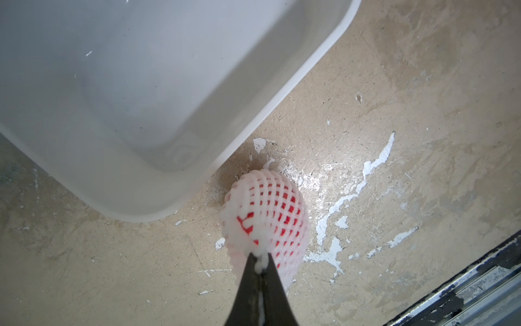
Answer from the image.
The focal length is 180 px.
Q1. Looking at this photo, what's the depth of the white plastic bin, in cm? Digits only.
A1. 17.7

